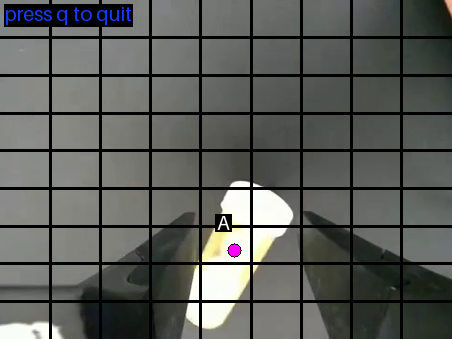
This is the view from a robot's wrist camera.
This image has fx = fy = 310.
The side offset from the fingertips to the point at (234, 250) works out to 4 mm to the left.
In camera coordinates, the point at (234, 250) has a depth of 115 mm.
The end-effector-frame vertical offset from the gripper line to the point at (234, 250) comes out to 13 mm down.
